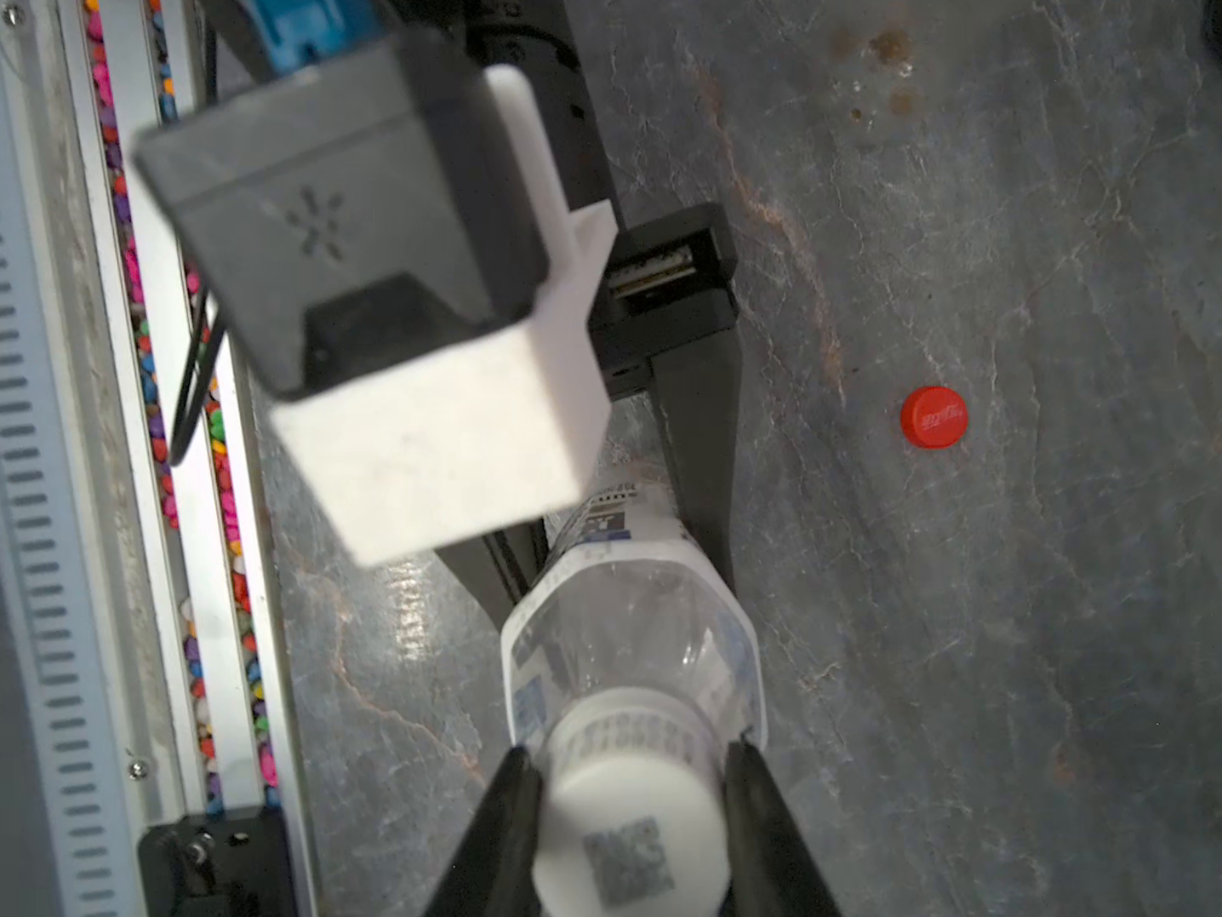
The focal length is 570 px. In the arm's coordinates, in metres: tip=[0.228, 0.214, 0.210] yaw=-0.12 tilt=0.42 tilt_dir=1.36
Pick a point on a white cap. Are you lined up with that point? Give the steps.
White cap: at (627, 855)
Spot straight below the gripper: (626, 786)
Gap right in the picture ≈ -0.001 m
Gap up in the picture ≈ -0.001 m
Picture right, in the arm's axes = (cos(yaw), sin(yaw)) = (cos(-0.12), sin(-0.12)) = (0.993, -0.120)
Picture up, in the arm's axes = (-sin(yaw), cos(yaw)) = (0.120, 0.993)
Move = gap right * picture right + gap up * picture up = -0.001 * (0.993, -0.120) + (-0.001) * (0.120, 0.993) = (-0.001, -0.001) m
Target = tip + move = (0.228, 0.214) + (-0.001, -0.001) = (0.227, 0.213) m
Distance to move = sqrt((-0.001)^2 + (-0.001)^2) = 0.001 m
Lined up (within 0.02 m)? 0.001 < 0.02, so yes
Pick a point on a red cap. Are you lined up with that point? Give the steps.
Red cap: at (933, 416)
Spot straight below the gripper: (626, 786)
Gap right in the picture ≈ 0.159 m
Gap up in the picture ≈ 0.062 m
Picture right, in the arm's axes = (cos(yaw), sin(yaw)) = (cos(-0.12), sin(-0.12)) = (0.993, -0.120)
Picture up, in the arm's axes = (-sin(yaw), cos(yaw)) = (0.120, 0.993)
Move = gap right * picture right + gap up * picture up = 0.159 * (0.993, -0.120) + 0.062 * (0.120, 0.993) = (0.165, 0.042) m
Target = tip + move = (0.228, 0.214) + (0.165, 0.042) = (0.393, 0.256) m
Distance to move = sqrt(0.165^2 + 0.042^2) = 0.170 m
Lined up (within 0.02 m)? 0.170 >= 0.02, so no
